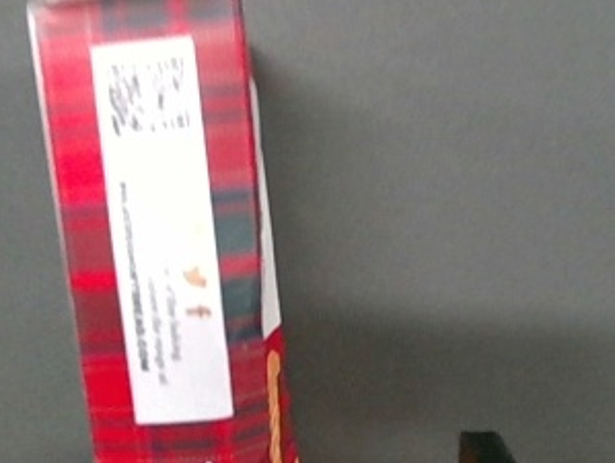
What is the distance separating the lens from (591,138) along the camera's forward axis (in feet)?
0.833

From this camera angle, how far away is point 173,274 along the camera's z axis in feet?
0.501

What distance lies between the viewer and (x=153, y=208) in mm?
150

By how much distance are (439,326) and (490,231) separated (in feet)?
0.113

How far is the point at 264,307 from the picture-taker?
0.592 ft

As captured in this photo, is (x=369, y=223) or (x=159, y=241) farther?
(x=369, y=223)

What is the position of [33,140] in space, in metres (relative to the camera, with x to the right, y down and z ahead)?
(-0.087, -0.029, 0.249)

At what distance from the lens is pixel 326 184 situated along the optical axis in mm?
253

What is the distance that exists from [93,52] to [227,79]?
2.5 cm

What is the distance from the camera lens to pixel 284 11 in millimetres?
246

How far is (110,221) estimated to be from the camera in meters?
0.150

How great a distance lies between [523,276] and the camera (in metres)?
0.259

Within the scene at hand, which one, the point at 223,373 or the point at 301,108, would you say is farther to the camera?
the point at 301,108

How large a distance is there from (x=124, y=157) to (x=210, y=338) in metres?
0.039

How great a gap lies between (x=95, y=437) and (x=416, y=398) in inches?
5.12

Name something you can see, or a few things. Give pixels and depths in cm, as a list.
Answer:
- red cookie box [165,319]: 15.4 cm

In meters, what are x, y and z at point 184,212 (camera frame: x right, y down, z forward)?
(-0.023, -0.004, 0.150)
